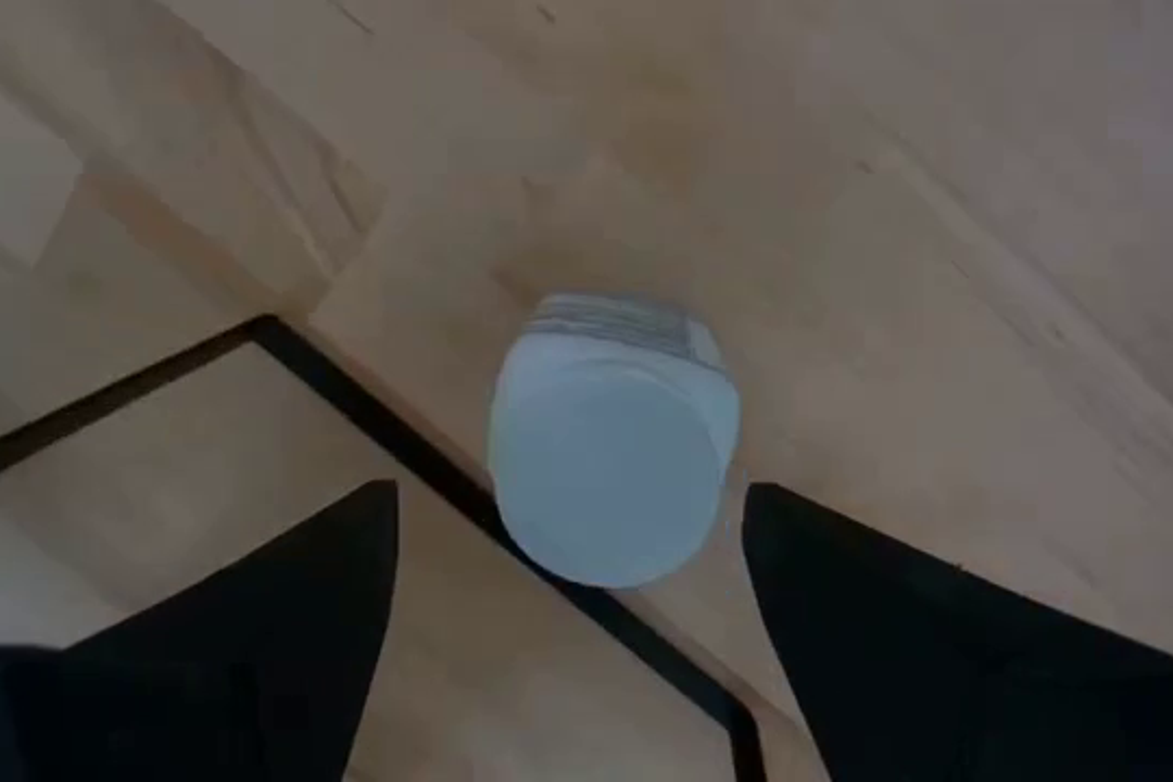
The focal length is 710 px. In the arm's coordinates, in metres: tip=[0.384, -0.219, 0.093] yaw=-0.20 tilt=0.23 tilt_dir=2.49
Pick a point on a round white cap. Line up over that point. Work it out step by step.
Round white cap: pixel (600, 448)
Spot straight below the gripper: (601, 472)
Gap right in the picture ≈ -0.001 m
Gap up in the picture ≈ 0.004 m
Picture right, in the arm's axes = (cos(yaw), sin(yaw)) = (cos(-0.20), sin(-0.20)) = (0.980, -0.199)
Picture up, in the arm's axes = (-sin(yaw), cos(yaw)) = (0.199, 0.980)
Move = gap right × picture right + gap up × picture up = -0.001 × (0.980, -0.199) + 0.004 × (0.199, 0.980) = (0.000, 0.004) m
New position = tip + move = (0.384, -0.219) + (0.000, 0.004) = (0.384, -0.215) m
Distance to move = √(0.000² + 0.004²) = 0.004 m
Lined up before the move (within 0.02 m)? 0.004 < 0.02, so yes
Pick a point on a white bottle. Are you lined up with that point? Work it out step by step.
White bottle: pixel (615, 405)
Spot straight below the gripper: (601, 472)
Gap right in the picture ≈ 0.002 m
Gap up in the picture ≈ 0.013 m
Picture right, in the arm's axes = (cos(yaw), sin(yaw)) = (cos(-0.20), sin(-0.20)) = (0.980, -0.199)
Picture up, in the arm's axes = (-sin(yaw), cos(yaw)) = (0.199, 0.980)
Move = gap right × picture right + gap up × picture up = 0.002 × (0.980, -0.199) + 0.013 × (0.199, 0.980) = (0.005, 0.012) m
New position = tip + move = (0.384, -0.219) + (0.005, 0.012) = (0.389, -0.207) m
Distance to move = √(0.005² + 0.012²) = 0.013 m
Lined up (within 0.02 m)? 0.013 < 0.02, so yes
